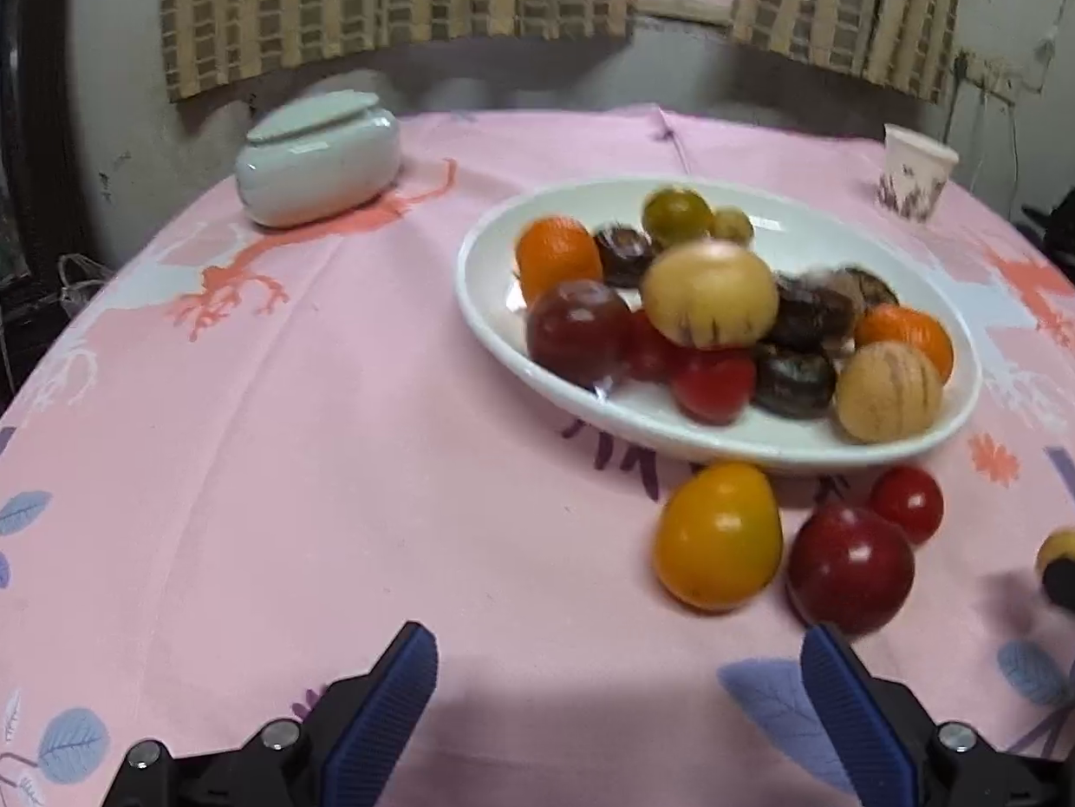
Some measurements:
If you sort the orange-yellow tomato located at <715, 555> and the tan fruit located at <889, 383> by x ascending, which is at index 0, the tan fruit located at <889, 383> or the orange-yellow tomato located at <715, 555>?
1) the orange-yellow tomato 2) the tan fruit
1

If the wrist camera rolled 180 degrees about its lens axis, on which side of the tan fruit located at <889, 383> would the orange-yellow tomato located at <715, 555> appear, left or right?
1) left 2) right
2

Which side should I shove the white plate located at <798, 239> from, left or right, so it slides out of the frame across the closer side edge?
1) left 2) right
1

If the robot collected items in top-down order as shown in the photo, which of the orange-yellow tomato located at <715, 555> or the tan fruit located at <889, 383> would be collected later?
1) the orange-yellow tomato 2) the tan fruit
1

